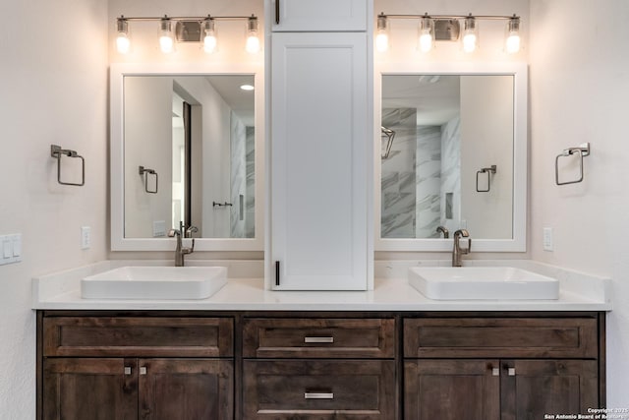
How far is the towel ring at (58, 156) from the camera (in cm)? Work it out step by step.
Edges: (68, 149), (68, 186)
True size ≈ 16.2 cm
Apparent size = 186 - 149 = 37 px
Focal length ≈ 370 px
Depth = focal length × true size / apparent size = 370 × 16.2 / 37 = 162.0 cm
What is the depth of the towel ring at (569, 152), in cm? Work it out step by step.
Edges: (572, 146), (572, 184)
True size ≈ 16.6 cm
Apparent size = 184 - 146 = 38 px
Depth = focal length × true size / apparent size = 370 × 16.6 / 38 = 161.6 cm
